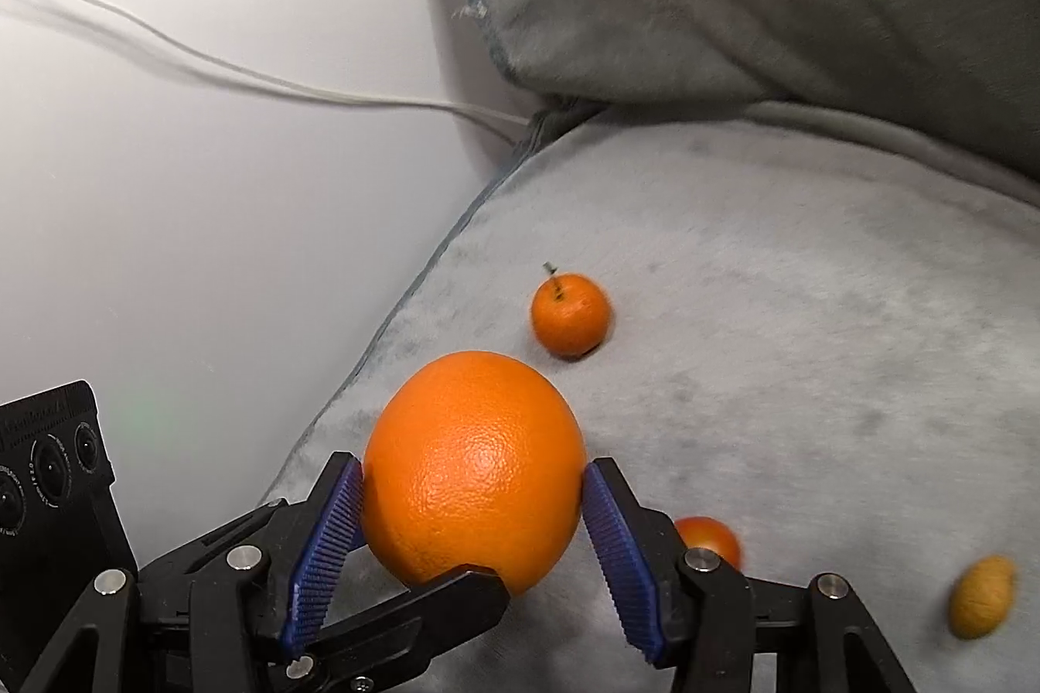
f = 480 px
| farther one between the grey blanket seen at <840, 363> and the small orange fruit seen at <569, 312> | The small orange fruit. |
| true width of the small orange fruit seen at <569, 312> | 36 millimetres. |
